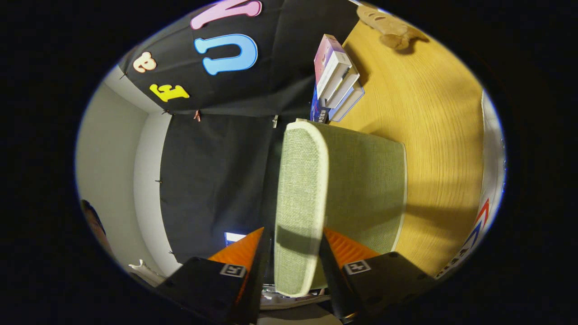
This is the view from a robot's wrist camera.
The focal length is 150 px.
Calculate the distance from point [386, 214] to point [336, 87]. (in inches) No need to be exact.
12

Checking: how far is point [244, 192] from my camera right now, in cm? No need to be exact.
107

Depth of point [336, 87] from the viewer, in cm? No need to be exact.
28

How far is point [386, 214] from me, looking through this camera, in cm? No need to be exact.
16

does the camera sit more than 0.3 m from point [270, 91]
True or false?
True

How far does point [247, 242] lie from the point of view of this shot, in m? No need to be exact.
0.10

